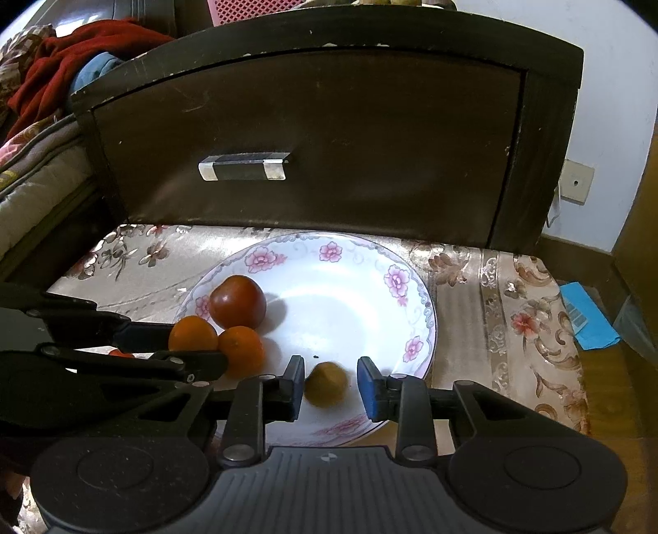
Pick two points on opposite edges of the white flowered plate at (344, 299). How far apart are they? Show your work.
Physical size ≈ 12.6 cm
Edge pixels: (262, 371), (407, 264)
Size in pixels = √((407 − 262)² + (371 − 264)²) = 180 px
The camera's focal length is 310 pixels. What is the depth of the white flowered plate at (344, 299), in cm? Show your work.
Distance = focal length × physical size / size in pixels = 310 × 12.6 / 180 = 21.7 cm
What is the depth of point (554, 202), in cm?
51.7
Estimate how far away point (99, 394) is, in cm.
7.3
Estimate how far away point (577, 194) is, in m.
0.483
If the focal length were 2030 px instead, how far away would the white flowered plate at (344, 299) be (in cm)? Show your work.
Distance = focal length × physical size / size in pixels = 2030 × 12.6 / 180 = 142.1 cm
